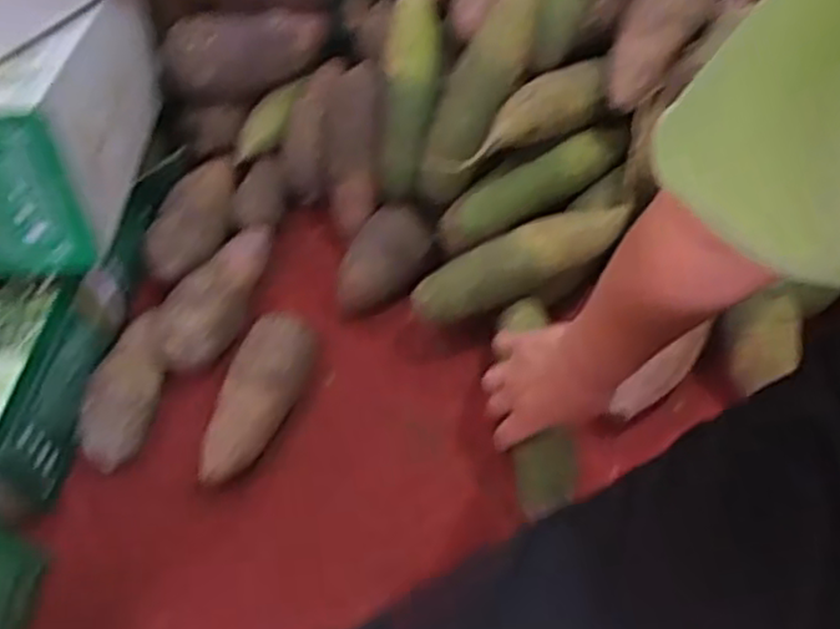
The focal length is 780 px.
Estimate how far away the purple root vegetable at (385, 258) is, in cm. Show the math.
Endpoints: (423, 217), (341, 306)
Physical span ≈ 12.2 cm
Span in pixels = √((423 − 341)² + (306 − 217)²) = 121 px
Distance from the camera = focal length × physical span / span in pixels = 780 × 12.2 / 121 = 78.6 cm
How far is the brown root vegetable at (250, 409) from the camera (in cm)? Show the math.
Endpoints: (296, 315), (210, 485)
Physical span ≈ 17.1 cm
Span in pixels = √((296 − 210)² + (485 − 315)²) = 191 px
Distance from the camera = focal length × physical span / span in pixels = 780 × 17.1 / 191 = 69.8 cm
